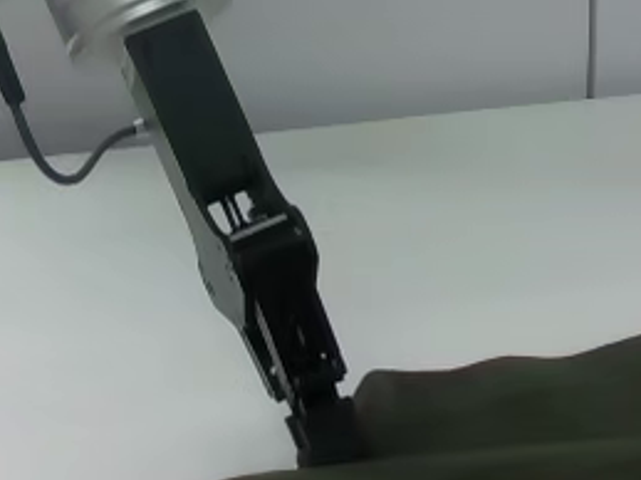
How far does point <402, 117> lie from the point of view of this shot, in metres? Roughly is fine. 0.80 m.
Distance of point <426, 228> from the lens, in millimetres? 666 mm.
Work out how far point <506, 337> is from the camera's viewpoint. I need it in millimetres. 575 mm.
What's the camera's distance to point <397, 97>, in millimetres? 834 mm.
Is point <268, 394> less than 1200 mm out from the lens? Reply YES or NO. YES.
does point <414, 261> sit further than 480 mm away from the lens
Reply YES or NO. YES.
